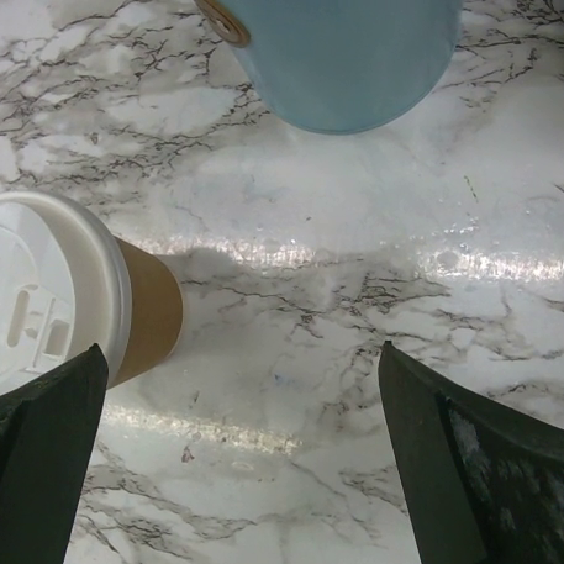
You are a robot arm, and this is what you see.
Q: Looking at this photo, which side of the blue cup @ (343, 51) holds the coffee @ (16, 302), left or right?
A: left
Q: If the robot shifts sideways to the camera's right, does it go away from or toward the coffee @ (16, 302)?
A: away from
